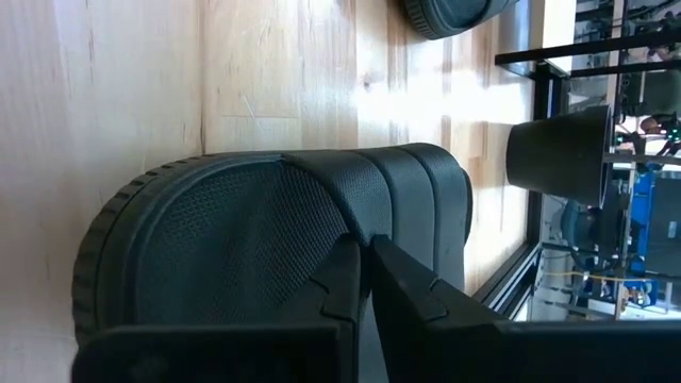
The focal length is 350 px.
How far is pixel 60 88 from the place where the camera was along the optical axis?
97 millimetres

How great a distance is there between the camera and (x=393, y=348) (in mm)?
77

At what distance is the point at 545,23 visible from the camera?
36.2 centimetres

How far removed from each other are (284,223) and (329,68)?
9.6 cm

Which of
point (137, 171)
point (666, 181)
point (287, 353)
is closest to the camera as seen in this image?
point (287, 353)

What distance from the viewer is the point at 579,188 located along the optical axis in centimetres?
38.9

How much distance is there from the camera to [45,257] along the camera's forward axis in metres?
0.098

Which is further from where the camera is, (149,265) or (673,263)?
(673,263)

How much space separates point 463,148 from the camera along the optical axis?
0.330 meters

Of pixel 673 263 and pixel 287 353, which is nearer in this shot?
pixel 287 353

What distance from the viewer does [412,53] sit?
0.241 meters

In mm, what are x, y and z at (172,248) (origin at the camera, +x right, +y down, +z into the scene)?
(-47, 17, 97)

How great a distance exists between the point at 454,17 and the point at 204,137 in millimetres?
183

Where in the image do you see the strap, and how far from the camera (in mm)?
[420, 197], 157 mm

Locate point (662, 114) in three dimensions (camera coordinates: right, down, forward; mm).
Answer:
(2364, -541, 2503)

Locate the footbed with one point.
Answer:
[266, 234]

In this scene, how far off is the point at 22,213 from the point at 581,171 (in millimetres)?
457

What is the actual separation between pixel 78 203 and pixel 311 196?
7.1 centimetres

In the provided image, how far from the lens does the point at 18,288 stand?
9.4cm
